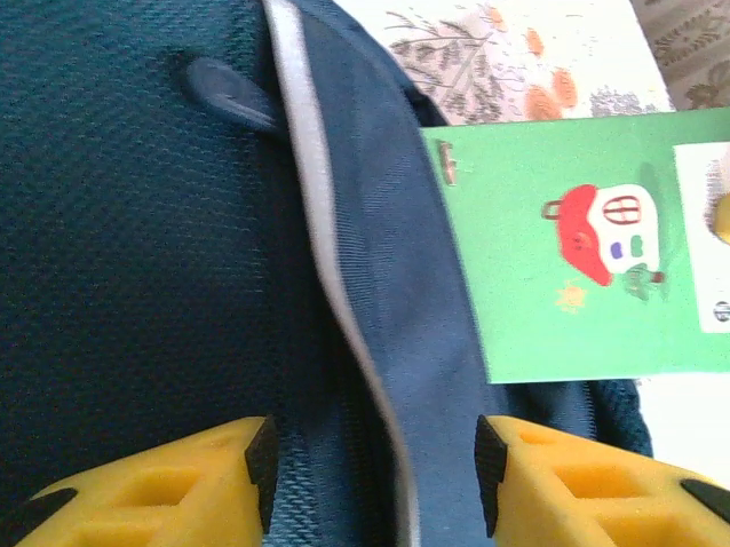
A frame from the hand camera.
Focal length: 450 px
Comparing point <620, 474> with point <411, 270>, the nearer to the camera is point <620, 474>.
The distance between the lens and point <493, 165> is 15.5cm.
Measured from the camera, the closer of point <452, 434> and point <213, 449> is point <213, 449>.
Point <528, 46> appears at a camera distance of 29.7cm.
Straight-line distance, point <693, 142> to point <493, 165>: 6.7cm.
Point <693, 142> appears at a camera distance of 14.9cm.
